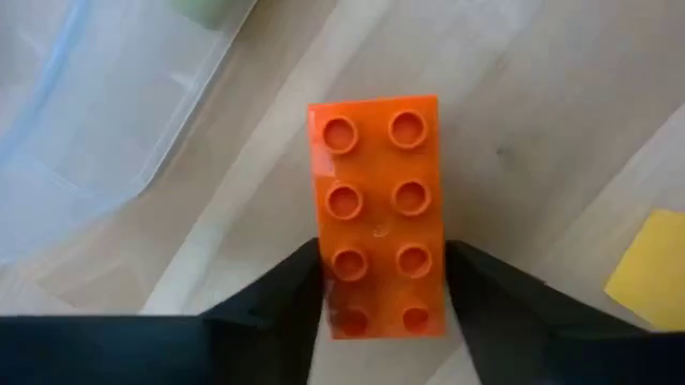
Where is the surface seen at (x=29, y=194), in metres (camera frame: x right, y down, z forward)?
(-0.102, -0.001, 0.111)

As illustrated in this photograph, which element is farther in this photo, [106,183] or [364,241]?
[106,183]

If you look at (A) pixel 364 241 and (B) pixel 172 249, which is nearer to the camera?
(A) pixel 364 241

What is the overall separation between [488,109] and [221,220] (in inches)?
3.44

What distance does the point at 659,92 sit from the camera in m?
0.10

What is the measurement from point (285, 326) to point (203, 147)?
0.07 meters

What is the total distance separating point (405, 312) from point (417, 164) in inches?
1.50

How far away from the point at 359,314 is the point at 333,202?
0.100ft

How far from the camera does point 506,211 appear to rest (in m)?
0.10

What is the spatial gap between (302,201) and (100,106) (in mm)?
67

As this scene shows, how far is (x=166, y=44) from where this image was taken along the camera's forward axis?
0.325 feet

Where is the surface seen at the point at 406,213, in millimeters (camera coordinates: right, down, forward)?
(14, 4, 83)

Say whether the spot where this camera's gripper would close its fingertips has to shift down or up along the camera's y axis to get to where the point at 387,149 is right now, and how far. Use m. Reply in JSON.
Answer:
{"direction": "up", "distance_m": 0.030}

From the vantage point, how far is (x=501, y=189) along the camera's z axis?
103 millimetres

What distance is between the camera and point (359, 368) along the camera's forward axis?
118mm

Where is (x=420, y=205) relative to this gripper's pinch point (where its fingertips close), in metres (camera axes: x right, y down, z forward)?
(0.008, -0.017, -0.026)

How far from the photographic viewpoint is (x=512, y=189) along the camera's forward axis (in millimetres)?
103

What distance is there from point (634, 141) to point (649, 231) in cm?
2.7

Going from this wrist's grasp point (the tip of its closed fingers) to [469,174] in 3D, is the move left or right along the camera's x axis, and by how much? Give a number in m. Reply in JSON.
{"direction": "right", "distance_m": 0.027}

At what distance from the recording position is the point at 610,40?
3.67 inches

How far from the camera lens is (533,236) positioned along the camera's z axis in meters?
0.11

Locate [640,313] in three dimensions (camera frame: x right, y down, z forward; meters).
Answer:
(0.084, 0.034, 0.098)

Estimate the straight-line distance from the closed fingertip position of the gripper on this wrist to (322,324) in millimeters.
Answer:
30

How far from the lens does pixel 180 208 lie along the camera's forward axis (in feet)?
0.36
